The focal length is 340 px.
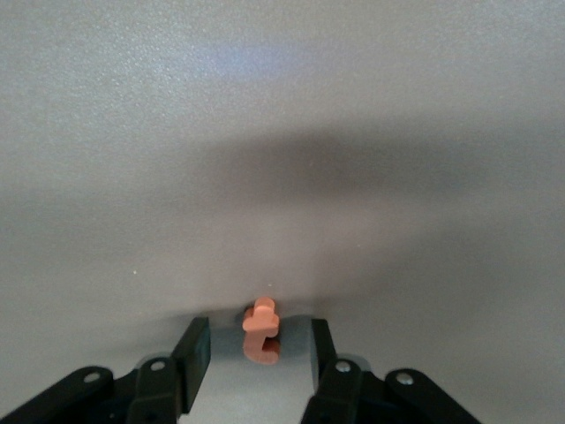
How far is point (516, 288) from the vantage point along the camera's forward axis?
0.16 meters

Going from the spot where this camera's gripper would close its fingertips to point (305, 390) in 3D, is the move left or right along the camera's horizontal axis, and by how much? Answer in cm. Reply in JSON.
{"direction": "right", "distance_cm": 2.1}

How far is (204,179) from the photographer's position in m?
0.14

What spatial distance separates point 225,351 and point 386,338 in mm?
78

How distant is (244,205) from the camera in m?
0.15

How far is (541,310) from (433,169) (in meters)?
0.09

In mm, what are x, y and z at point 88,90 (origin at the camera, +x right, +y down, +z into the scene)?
(-77, -48, 133)

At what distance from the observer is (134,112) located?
136 mm

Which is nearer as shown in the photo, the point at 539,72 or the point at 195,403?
the point at 539,72

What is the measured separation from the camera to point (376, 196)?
14.5 centimetres

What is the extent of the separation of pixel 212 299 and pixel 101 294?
5.1cm

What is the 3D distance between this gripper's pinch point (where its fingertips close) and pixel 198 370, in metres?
0.04

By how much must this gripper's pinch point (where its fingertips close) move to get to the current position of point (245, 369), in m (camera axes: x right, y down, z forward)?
(-0.009, 0.018, 0.006)

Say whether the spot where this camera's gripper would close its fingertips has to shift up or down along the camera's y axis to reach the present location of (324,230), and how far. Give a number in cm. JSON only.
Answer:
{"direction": "up", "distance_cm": 5.2}

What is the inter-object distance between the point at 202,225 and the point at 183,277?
0.03 meters

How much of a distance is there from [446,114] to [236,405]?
0.17 m

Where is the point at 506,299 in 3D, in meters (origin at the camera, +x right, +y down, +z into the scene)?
(0.104, 0.041, 0.159)

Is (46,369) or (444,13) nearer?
(444,13)

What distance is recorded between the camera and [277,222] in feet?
0.49

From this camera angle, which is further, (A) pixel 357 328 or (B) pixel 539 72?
(A) pixel 357 328

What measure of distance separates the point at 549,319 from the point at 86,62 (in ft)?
0.76

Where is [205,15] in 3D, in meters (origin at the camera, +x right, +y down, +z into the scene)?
(-0.030, -0.074, 0.126)

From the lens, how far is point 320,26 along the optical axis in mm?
127

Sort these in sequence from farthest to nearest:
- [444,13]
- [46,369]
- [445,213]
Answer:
[46,369]
[445,213]
[444,13]

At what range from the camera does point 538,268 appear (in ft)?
0.51

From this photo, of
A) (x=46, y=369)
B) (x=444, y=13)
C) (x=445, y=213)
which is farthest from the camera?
(x=46, y=369)

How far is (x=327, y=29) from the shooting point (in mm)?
128
